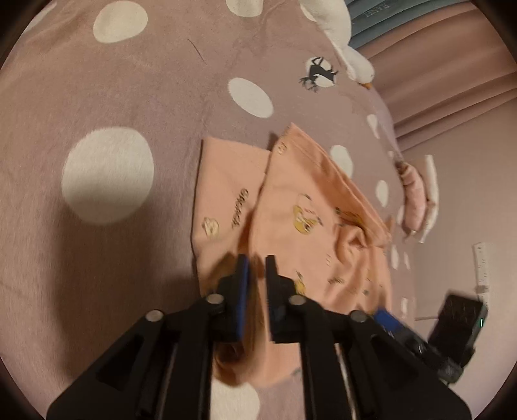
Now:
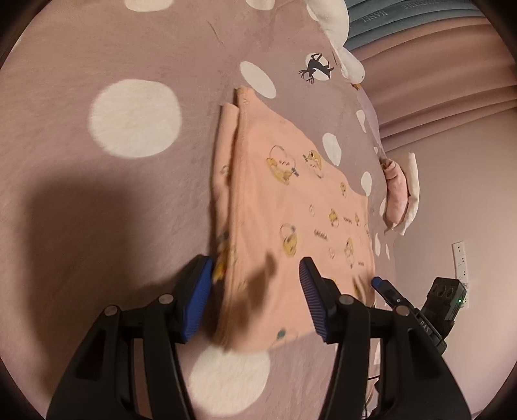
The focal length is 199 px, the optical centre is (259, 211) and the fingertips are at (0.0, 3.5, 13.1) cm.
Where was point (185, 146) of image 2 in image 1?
[160, 200]
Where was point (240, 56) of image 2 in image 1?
[229, 73]
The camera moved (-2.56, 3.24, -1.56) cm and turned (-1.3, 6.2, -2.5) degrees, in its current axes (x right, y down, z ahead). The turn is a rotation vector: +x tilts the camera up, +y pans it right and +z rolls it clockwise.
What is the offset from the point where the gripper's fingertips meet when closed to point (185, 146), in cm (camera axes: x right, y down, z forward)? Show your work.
Same point in image 1: (160, 200)
Lens distortion: small
With the camera's turn undone = (160, 200) rotated by (1.3, -6.2, 2.5) degrees = (132, 190)
Parallax in x = 132 - 185 = -53 px
Pixels from centre = 132 - 259 = -127 px
Depth = (focal length * move right - pixels from centre * move ahead) / parallax = (199 * (-2.56) - (-127) * (-1.56)) / (-53) = (-509.44 - 198.12) / (-53) = -707.56 / (-53) = 13.4 cm
Right of the camera ~ -5.4 cm
Down from the camera ~ -4.8 cm
Offset = (right, down, depth) - fingertips = (-5.4, -4.8, 13.4) - (0.0, 3.5, 13.1) = (-5.4, -8.3, 0.3) cm
Between the fingers? no
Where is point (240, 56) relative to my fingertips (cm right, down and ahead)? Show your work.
Same point in image 1: (229, 73)
Lens distortion: large, but it mostly cancels out here
With the camera's turn undone = (229, 73) rotated by (1.3, -6.2, 2.5) degrees = (212, 61)
Parallax in x = 212 - 240 = -28 px
Pixels from centre = 212 - 259 = -47 px
Depth = (focal length * move right - pixels from centre * move ahead) / parallax = (199 * (-2.56) - (-47) * (-1.56)) / (-28) = (-509.44 - 73.32) / (-28) = -582.76 / (-28) = 20.8 cm
Right of the camera ~ -2.5 cm
Down from the camera ~ -21.0 cm
Offset = (right, down, depth) - fingertips = (-2.5, -21.0, 20.8) - (0.0, 3.5, 13.1) = (-2.5, -24.5, 7.7) cm
Between the fingers? no
